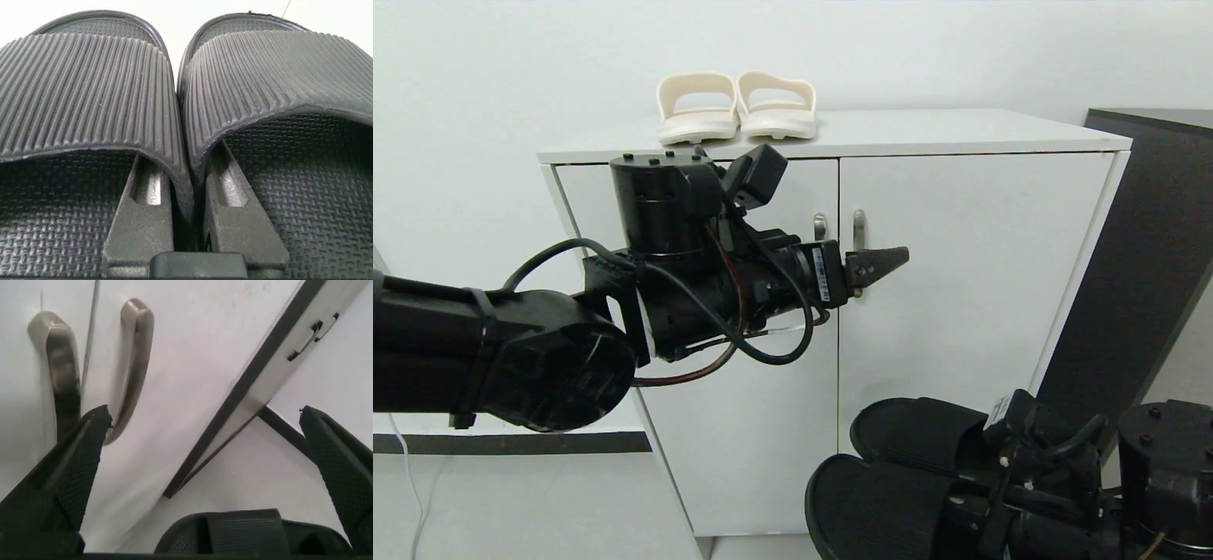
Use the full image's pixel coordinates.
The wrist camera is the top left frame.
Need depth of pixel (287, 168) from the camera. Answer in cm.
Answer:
11 centimetres
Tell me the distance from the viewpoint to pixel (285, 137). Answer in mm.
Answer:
120 millimetres
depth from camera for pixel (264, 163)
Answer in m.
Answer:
0.11 metres
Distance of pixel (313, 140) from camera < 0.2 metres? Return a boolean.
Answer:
True
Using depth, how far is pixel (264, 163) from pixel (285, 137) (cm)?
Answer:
2 centimetres
